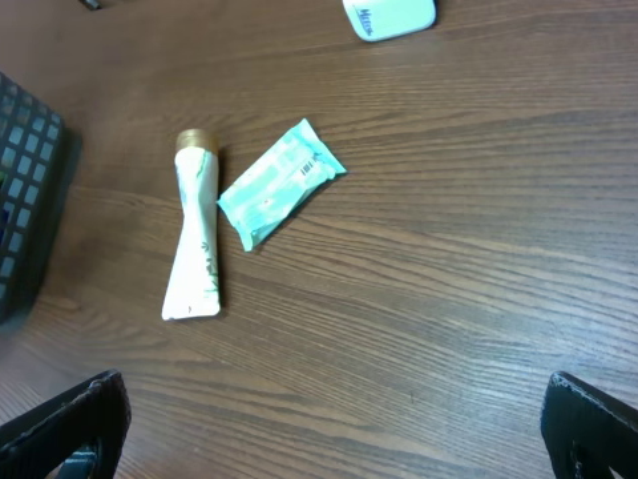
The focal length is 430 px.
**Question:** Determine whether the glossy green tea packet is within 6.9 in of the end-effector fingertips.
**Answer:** No.

